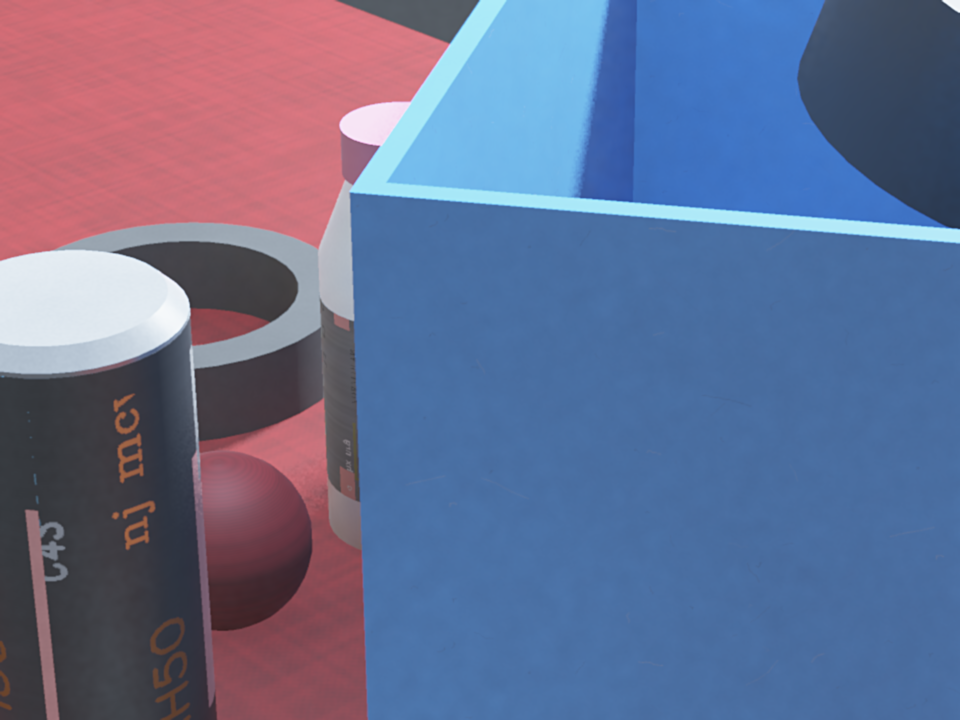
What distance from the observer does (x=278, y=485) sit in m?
0.63

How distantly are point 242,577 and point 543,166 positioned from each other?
0.414ft

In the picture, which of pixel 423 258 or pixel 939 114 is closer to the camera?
pixel 423 258

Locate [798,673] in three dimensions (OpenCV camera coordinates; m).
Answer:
(0.063, 0.062, 0.496)

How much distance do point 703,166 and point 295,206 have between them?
177 millimetres

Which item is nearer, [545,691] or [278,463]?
[545,691]

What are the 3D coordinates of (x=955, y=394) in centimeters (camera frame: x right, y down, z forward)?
(8.7, 0.6, 46.2)

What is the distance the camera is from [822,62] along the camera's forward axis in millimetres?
601

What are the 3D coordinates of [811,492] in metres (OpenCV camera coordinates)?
(0.063, 0.025, 0.477)

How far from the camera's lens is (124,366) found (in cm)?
49.8

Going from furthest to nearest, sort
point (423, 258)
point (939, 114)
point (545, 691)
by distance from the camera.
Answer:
point (939, 114) > point (545, 691) > point (423, 258)

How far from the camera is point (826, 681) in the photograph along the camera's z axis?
1.626 ft

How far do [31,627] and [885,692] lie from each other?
0.17m

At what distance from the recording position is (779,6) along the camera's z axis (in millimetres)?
744

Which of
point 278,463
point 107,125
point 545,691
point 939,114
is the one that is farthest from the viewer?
point 107,125

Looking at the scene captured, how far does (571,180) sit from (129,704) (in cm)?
20.9

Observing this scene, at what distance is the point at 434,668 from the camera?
1.690 ft

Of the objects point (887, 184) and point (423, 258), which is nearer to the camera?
point (423, 258)

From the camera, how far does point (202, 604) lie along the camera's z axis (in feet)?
1.78

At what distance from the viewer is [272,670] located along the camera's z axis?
63.2 centimetres

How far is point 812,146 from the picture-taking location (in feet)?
2.50

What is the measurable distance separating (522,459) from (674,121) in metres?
0.30

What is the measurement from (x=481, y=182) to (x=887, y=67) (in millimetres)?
98
